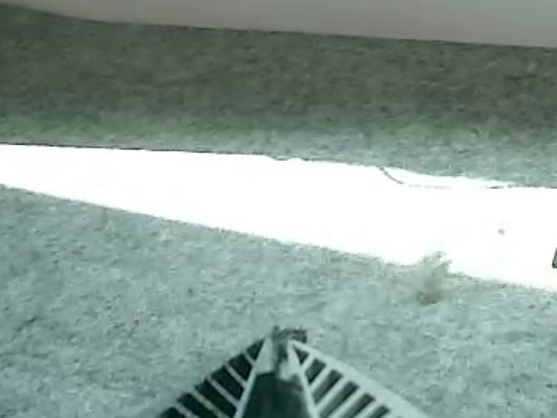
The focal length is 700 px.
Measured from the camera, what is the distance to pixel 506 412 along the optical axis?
0.751 ft

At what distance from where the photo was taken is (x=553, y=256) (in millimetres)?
285

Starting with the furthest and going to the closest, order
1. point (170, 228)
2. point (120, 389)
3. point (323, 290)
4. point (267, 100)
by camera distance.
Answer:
point (267, 100), point (170, 228), point (323, 290), point (120, 389)

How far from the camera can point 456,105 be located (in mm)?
386

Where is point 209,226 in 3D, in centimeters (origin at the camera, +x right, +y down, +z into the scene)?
(-3.2, 0.8, 32.7)

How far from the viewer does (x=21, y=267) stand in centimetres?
32.2

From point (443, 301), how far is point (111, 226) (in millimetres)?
160

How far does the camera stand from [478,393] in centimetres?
23.6

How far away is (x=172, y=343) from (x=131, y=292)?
37 millimetres

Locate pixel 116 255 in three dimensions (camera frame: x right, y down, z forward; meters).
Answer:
(-0.073, 0.021, 0.320)

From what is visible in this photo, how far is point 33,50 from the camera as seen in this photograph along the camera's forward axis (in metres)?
0.50

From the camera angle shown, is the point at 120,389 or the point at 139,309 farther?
the point at 139,309

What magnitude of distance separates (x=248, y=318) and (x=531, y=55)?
0.26 metres

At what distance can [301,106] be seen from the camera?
40.4cm

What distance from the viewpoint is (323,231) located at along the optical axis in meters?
0.32

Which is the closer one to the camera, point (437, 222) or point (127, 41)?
point (437, 222)

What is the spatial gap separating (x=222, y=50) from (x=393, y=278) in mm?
246

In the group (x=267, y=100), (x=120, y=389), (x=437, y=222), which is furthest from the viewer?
(x=267, y=100)

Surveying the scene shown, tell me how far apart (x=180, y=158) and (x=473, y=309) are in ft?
0.59

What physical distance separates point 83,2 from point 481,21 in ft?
0.95

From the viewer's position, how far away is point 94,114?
16.74 inches

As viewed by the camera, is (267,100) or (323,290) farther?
(267,100)

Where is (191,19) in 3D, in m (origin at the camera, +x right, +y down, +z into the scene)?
(-0.062, -0.134, 0.511)
